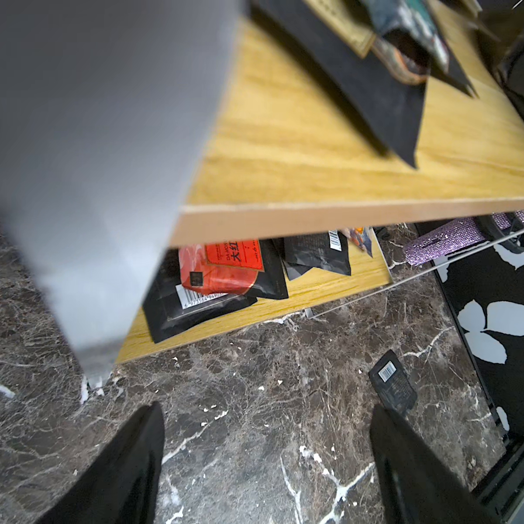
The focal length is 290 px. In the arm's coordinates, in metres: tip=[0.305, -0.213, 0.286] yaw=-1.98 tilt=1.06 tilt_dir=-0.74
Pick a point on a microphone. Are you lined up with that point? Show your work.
Microphone: pixel (456, 235)
Where the gripper would land if it went straight down: (143, 424)
Gap right in the image ≈ 0.331 m
Gap up in the image ≈ 0.214 m
Image right, in the arm's axes = (cos(yaw), sin(yaw)) = (cos(-1.98), sin(-1.98)) = (-0.398, -0.917)
Image up, in the arm's axes = (-sin(yaw), cos(yaw)) = (0.917, -0.398)
Move = gap right × image right + gap up × image up = 0.331 × (-0.398, -0.917) + 0.214 × (0.917, -0.398) = (0.064, -0.389) m
Goal = tip + move = (0.305, -0.213) + (0.064, -0.389) = (0.369, -0.602) m
Length of the move = √(0.064² + (-0.389)²) = 0.394 m
Lined up (within 0.02 m)? 0.394 ≥ 0.02, so no
